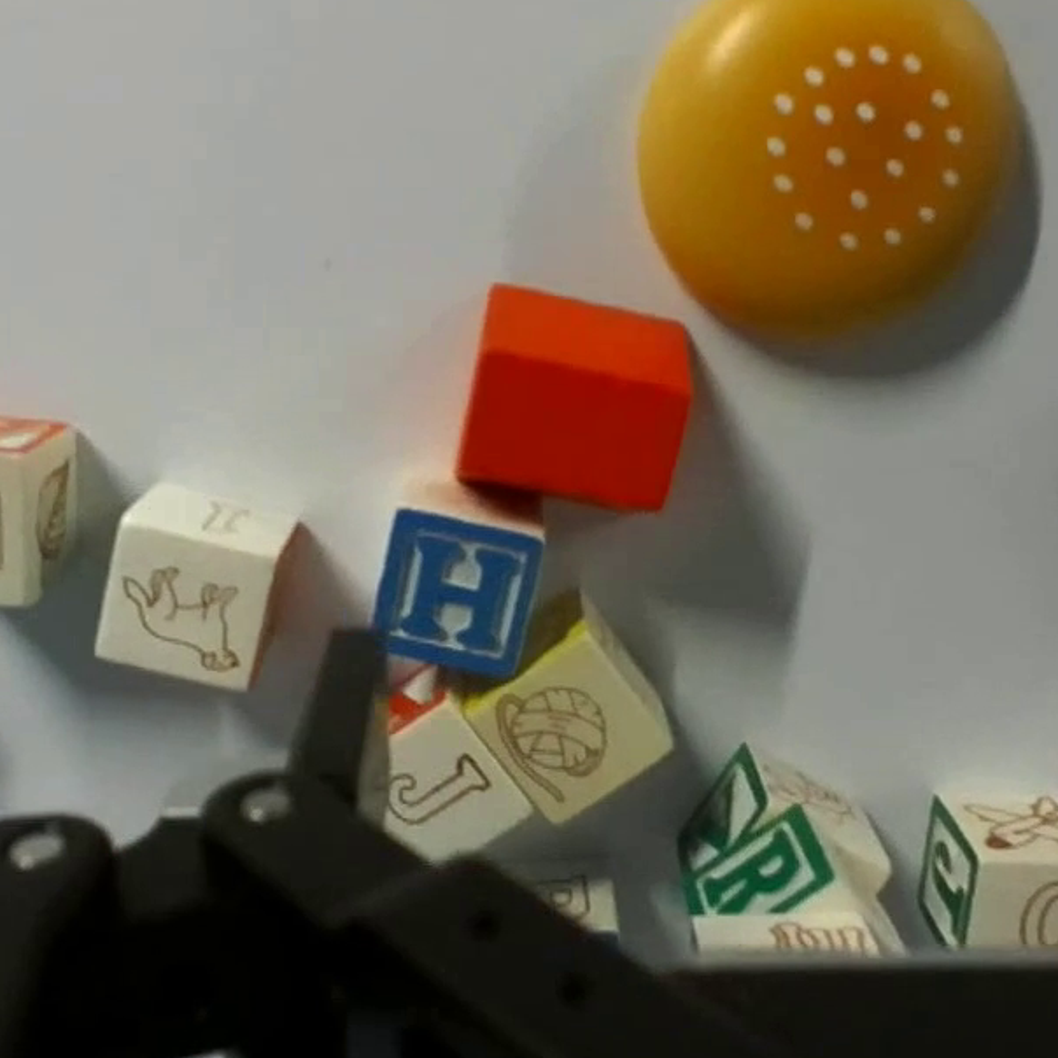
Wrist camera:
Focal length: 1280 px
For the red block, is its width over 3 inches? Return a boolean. false
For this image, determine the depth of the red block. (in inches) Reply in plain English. The depth is 9.1 inches.
